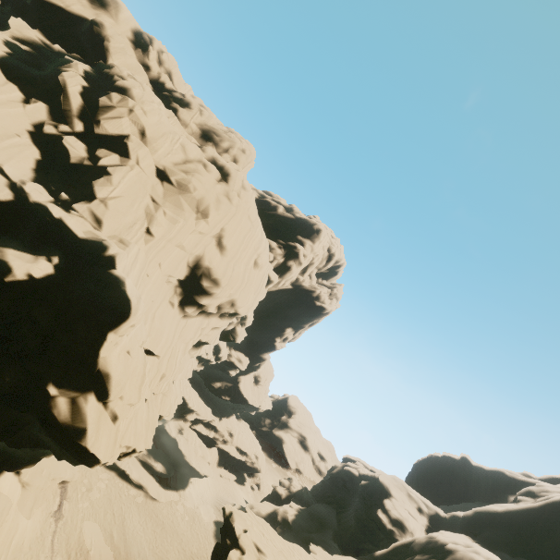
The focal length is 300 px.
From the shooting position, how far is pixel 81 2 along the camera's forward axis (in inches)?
1192

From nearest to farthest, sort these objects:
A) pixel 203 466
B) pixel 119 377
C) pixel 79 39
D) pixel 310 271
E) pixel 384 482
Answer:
pixel 119 377, pixel 79 39, pixel 384 482, pixel 203 466, pixel 310 271

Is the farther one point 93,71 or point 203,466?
point 203,466

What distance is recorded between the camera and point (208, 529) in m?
37.3

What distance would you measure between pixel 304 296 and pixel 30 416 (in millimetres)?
44073

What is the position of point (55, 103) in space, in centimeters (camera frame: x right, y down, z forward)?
(-1338, -1052, 1790)

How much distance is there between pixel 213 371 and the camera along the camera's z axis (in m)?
58.7

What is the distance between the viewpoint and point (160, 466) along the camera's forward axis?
130 ft

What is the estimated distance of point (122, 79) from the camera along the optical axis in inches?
872

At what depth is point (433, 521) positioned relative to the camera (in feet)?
135

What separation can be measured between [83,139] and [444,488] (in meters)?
75.0

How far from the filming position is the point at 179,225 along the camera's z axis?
18.2 meters

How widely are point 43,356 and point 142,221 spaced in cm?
814

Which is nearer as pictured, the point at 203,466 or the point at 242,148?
the point at 242,148

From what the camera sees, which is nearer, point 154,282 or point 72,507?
point 154,282

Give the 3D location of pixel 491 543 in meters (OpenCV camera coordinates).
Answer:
(24.01, 29.96, 33.08)

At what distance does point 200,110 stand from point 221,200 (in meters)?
18.0

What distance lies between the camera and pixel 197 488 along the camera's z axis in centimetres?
4410

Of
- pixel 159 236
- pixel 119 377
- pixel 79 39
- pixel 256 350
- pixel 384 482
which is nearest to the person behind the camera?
pixel 119 377

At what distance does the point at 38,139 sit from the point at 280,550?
1002 inches

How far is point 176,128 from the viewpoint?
27.6 metres

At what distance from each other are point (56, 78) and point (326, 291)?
45226 millimetres

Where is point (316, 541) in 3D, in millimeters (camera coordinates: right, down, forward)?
(4590, 32739, 36629)
